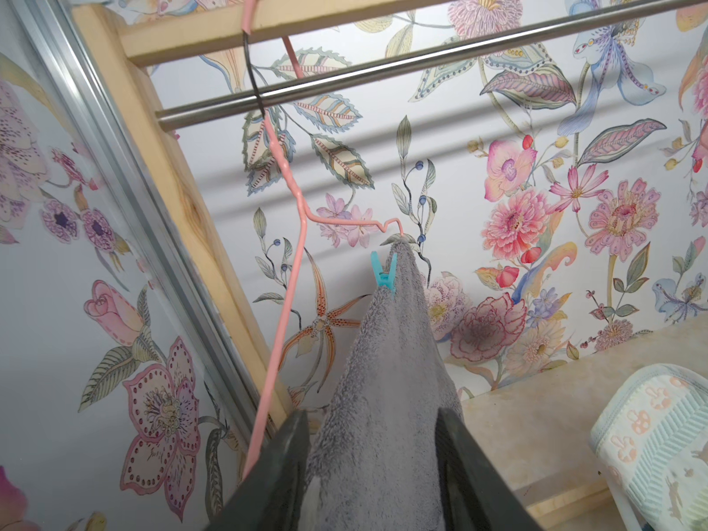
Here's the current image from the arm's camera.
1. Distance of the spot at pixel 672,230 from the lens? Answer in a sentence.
In camera coordinates, the spot at pixel 672,230 has a depth of 21 inches.
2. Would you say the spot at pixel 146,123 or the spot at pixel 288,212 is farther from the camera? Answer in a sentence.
Of the spot at pixel 146,123 and the spot at pixel 288,212, the more distant from the viewpoint is the spot at pixel 288,212.
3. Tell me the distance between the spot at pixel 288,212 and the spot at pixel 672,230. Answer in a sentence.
A string stretched from the spot at pixel 288,212 to the spot at pixel 672,230 would measure 28 inches.
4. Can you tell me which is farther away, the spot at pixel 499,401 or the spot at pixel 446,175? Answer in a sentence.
When the spot at pixel 499,401 and the spot at pixel 446,175 are compared by camera distance, the farther is the spot at pixel 499,401.
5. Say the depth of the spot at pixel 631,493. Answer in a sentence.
Relative to the camera, the spot at pixel 631,493 sits at a depth of 12 inches.
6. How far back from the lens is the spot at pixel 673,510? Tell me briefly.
The depth of the spot at pixel 673,510 is 12 inches.
